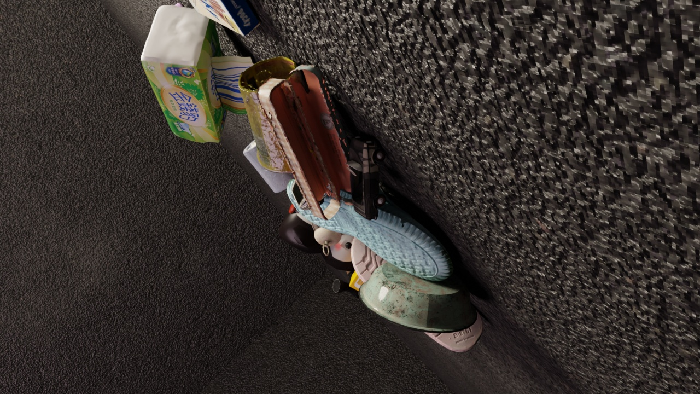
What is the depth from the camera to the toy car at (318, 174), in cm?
63.5
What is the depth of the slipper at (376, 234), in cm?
67.7
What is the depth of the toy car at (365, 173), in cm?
55.4
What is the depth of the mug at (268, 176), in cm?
102.3
